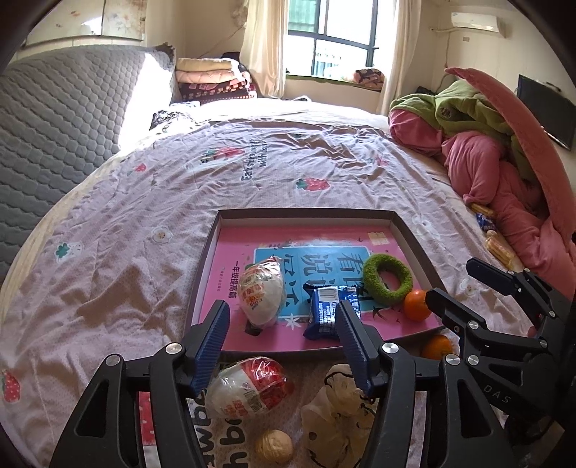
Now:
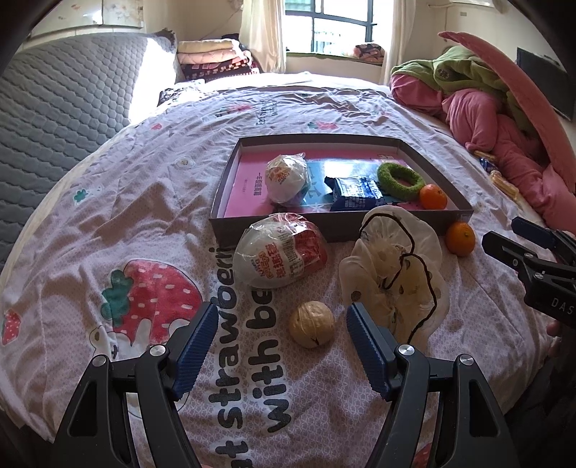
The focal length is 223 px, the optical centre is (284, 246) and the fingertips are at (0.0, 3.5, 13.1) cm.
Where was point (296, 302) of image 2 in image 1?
[263, 426]
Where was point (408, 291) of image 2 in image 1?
[363, 427]
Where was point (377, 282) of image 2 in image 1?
[334, 424]
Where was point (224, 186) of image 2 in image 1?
[199, 282]
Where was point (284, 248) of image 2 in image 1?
[249, 403]
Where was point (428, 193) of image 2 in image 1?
[414, 302]
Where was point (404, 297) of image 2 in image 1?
[359, 430]
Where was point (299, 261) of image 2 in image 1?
[264, 409]
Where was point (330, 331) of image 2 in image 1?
[288, 457]
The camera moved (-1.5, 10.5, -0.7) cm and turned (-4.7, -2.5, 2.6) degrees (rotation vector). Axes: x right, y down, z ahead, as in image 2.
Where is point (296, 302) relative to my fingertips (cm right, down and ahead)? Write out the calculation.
Match in image 1: (263, 426)
Lens distortion: too large to triangulate
Depth by eye: about 17.3 cm
Right of the camera = (x - centre x) * depth / focal length = (296 - 284) * 17.3 / 223 = 0.9 cm
Down from the camera = (y - centre y) * depth / focal length = (302 - 246) * 17.3 / 223 = 4.3 cm
Offset = (right, down, depth) - fingertips = (0.9, 4.3, 17.3) - (0.0, 3.5, 13.1) = (0.9, 0.8, 4.2) cm
If I closed now, would that point be between the fingertips? no
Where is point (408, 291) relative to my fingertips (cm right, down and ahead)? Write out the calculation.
Match in image 1: (363, 427)
Lens distortion: too large to triangulate
Depth by eye: about 14.5 cm
Right of the camera: about 9.2 cm
Down from the camera: about 3.3 cm
Offset = (right, down, depth) - fingertips = (9.2, 3.3, 14.5) - (0.0, 3.5, 13.1) = (9.2, -0.2, 1.4) cm
If I closed now, would that point be between the fingertips? no
